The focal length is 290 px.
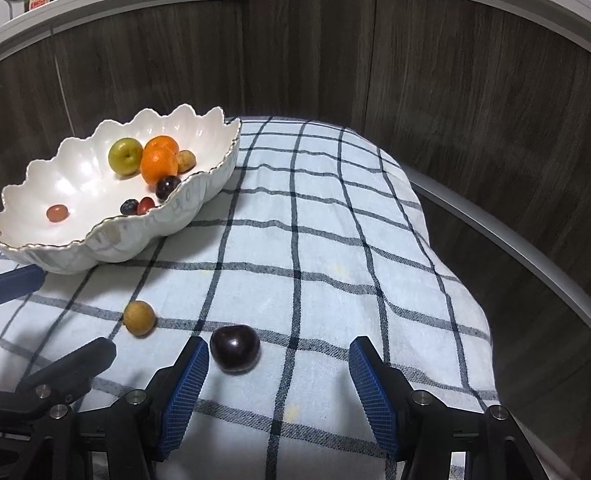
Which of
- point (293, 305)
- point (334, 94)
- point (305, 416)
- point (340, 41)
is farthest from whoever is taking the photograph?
point (334, 94)

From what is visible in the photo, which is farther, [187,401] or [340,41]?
[340,41]

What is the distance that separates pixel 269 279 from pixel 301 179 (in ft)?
0.479

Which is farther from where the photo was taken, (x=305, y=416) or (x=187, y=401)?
(x=305, y=416)

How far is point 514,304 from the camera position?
1.213 feet

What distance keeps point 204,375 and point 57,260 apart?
0.446 ft

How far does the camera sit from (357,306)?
0.589ft

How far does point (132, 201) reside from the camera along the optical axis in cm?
24.4

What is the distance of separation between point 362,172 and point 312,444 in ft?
0.933

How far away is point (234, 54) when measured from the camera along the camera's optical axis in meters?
0.607

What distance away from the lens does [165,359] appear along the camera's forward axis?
150 millimetres

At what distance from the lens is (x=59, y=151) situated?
0.272 metres

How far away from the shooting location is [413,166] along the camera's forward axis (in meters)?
0.446

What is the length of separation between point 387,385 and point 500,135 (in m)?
0.391

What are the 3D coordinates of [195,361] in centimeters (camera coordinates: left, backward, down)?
(3.8, -9.6, 4.5)

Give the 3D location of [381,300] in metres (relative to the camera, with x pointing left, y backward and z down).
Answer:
(-0.056, -0.176, 0.039)

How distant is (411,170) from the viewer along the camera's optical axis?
17.80 inches

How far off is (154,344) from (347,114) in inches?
19.39

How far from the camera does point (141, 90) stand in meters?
0.503

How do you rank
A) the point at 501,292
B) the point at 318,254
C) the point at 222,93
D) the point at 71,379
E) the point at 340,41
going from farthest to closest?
1. the point at 222,93
2. the point at 340,41
3. the point at 501,292
4. the point at 318,254
5. the point at 71,379

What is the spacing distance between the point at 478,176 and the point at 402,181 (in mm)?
167

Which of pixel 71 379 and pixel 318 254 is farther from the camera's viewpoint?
pixel 318 254

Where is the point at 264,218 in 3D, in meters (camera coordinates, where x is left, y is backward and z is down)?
(0.028, -0.255, -0.019)
